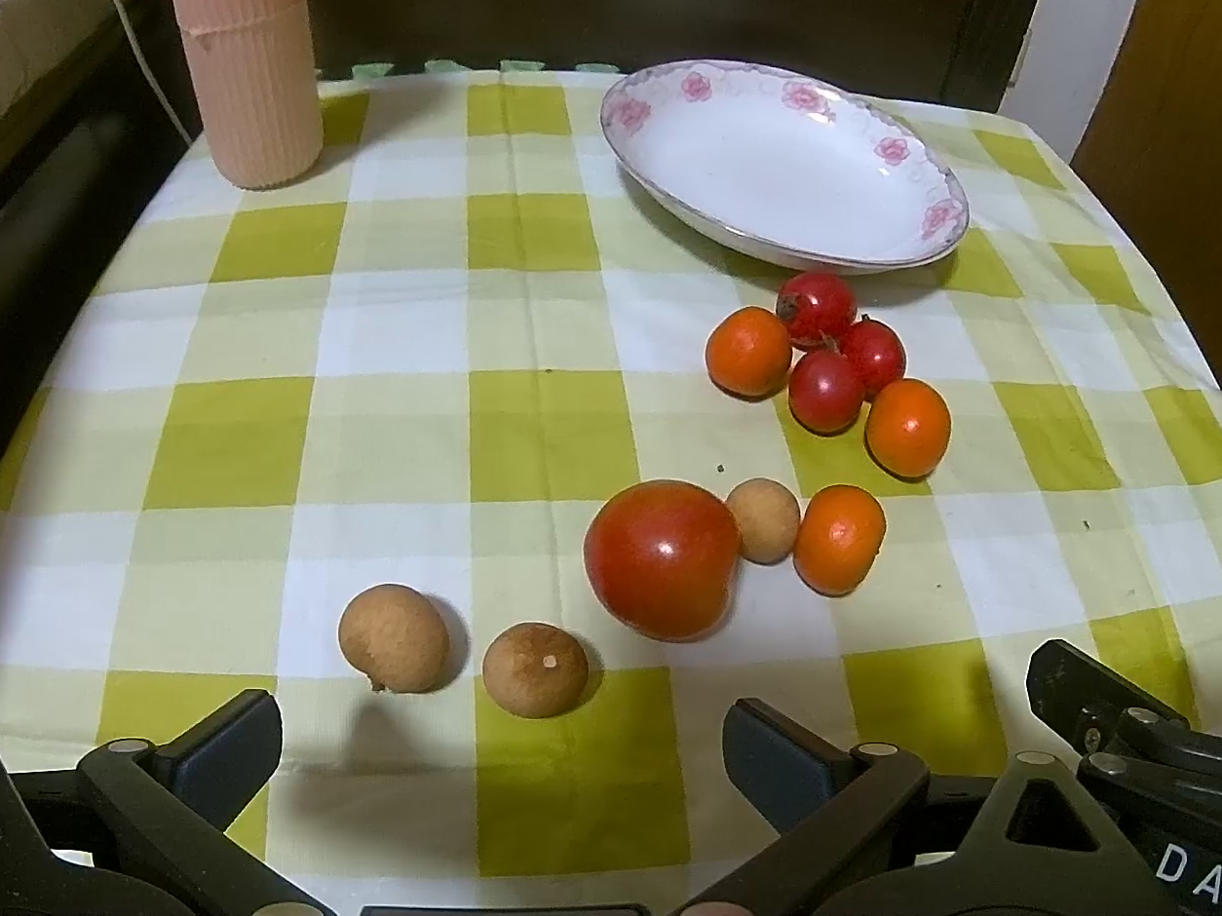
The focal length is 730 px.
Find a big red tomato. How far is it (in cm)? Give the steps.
Location: (660, 556)
Edge pixels: (642, 635), (679, 480)
Size in pixels = √((679 - 642)² + (635 - 480)²) = 159 px
Physical size ≈ 4.2 cm
Depth = focal length × physical size / size in pixels = 730 × 4.2 / 159 = 19.3 cm
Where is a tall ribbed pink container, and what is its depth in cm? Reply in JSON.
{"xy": [246, 25], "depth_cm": 23.3}
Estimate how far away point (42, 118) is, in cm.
25.6
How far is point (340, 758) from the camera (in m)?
0.18
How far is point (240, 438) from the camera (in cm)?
23.8
